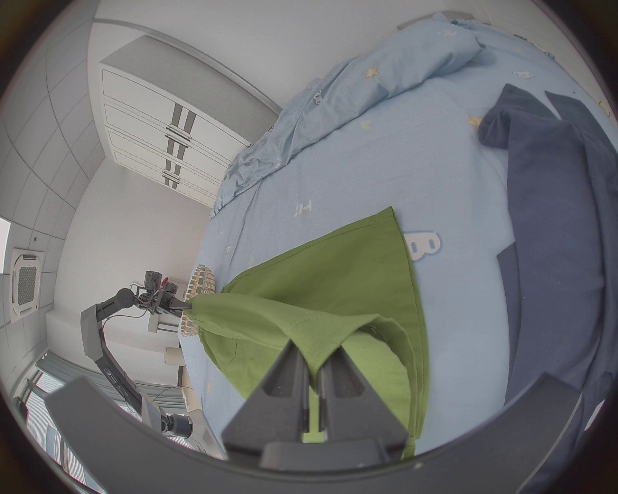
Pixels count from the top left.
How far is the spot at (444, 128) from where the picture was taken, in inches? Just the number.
6.5
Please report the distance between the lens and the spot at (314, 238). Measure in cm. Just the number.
28.2
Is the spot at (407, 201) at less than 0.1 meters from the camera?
No
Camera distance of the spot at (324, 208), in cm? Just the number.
29.1
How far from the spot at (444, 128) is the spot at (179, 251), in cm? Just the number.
345.3
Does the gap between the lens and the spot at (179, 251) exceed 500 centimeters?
No
